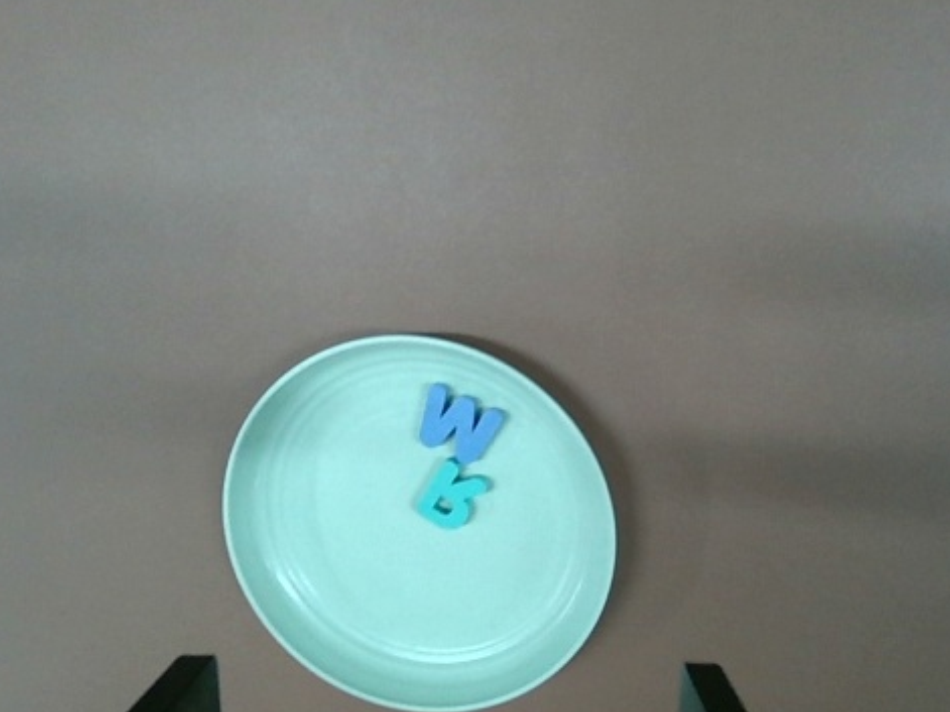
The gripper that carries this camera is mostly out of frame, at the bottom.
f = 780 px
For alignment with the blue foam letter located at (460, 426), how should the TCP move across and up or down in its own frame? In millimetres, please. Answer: 9 mm left, 33 mm up
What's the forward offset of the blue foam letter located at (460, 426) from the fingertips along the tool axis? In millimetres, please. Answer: 223 mm
